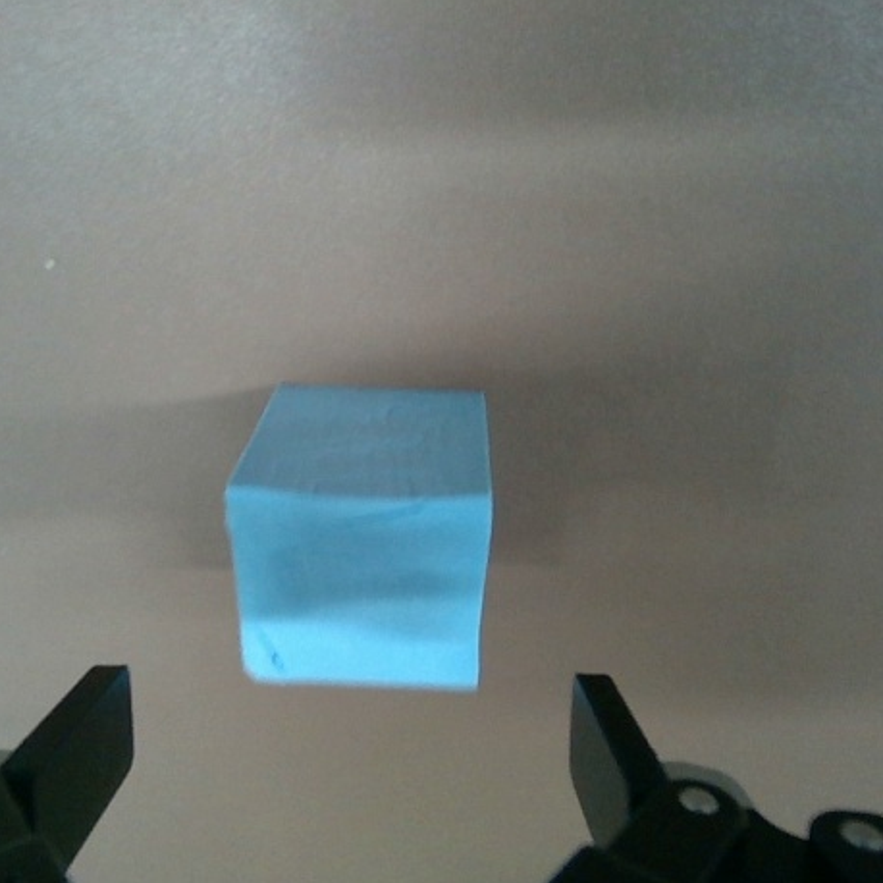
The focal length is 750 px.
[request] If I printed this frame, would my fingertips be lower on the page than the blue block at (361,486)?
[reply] yes
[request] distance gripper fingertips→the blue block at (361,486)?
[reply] 5.0 cm
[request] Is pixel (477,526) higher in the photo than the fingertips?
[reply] yes
